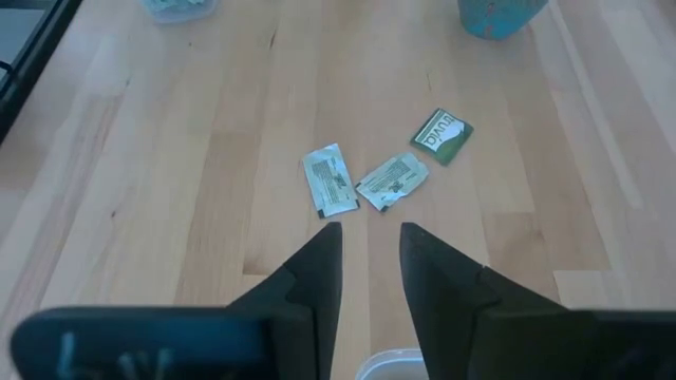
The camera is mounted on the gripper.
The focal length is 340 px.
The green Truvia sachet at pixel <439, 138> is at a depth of 31.1 cm.
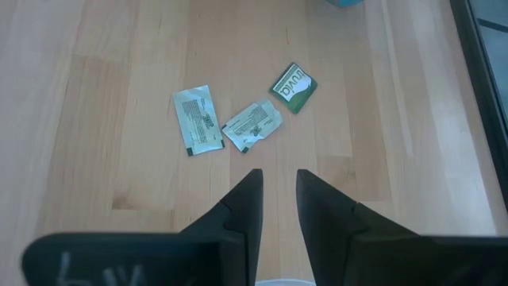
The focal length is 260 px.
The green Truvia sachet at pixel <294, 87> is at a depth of 28.3 cm.
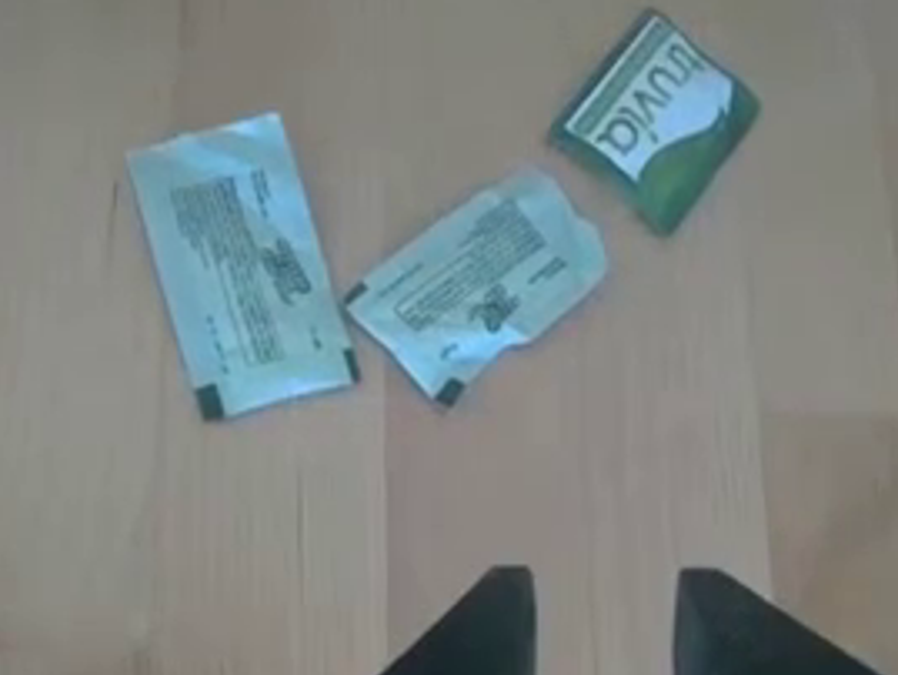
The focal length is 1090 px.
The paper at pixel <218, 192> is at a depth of 23.3 cm.
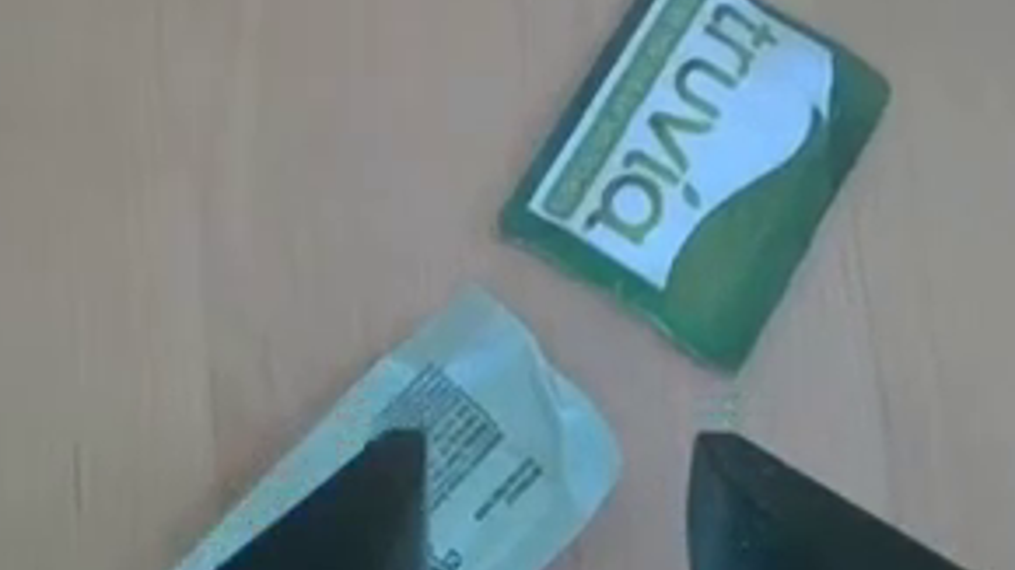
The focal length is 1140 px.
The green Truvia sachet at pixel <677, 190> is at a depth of 16.0 cm.
